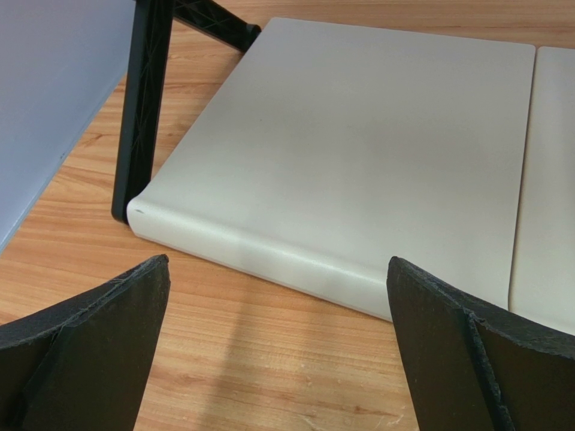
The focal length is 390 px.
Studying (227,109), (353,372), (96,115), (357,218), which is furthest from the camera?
(96,115)

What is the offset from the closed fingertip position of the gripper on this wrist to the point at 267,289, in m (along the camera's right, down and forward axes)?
(-0.009, 0.026, 0.094)

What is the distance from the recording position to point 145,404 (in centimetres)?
20.9

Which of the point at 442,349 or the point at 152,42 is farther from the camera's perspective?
the point at 152,42

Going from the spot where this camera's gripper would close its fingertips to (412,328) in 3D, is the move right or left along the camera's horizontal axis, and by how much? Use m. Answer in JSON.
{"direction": "right", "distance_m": 0.043}

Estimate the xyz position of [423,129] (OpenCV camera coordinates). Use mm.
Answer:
(95, -60, 275)

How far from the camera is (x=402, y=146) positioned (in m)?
0.268

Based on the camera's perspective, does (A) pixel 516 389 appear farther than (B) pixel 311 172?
No

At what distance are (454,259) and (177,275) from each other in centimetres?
17.0

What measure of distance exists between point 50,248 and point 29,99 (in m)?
0.128

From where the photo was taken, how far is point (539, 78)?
29.3 cm

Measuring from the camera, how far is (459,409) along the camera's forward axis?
0.299ft

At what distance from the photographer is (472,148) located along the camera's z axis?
0.854ft

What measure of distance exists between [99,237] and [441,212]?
0.772 ft

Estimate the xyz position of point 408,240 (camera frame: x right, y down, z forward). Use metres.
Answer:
(0.069, 0.014, 0.225)

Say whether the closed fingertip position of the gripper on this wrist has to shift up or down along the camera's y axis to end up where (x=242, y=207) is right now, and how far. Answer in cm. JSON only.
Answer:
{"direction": "up", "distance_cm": 2.5}

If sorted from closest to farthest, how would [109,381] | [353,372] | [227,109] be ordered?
[109,381] < [353,372] < [227,109]

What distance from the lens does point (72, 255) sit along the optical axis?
0.273m

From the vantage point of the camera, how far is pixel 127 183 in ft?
0.851

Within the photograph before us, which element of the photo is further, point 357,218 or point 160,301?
point 357,218

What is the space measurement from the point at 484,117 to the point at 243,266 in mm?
197

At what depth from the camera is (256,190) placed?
10.13 inches

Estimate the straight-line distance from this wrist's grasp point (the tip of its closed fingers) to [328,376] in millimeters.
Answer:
93

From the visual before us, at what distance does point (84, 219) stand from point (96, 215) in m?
0.010

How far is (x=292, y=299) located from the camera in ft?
0.779

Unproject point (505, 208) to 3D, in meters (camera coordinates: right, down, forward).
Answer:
(0.129, -0.004, 0.231)

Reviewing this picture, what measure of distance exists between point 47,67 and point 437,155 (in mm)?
322
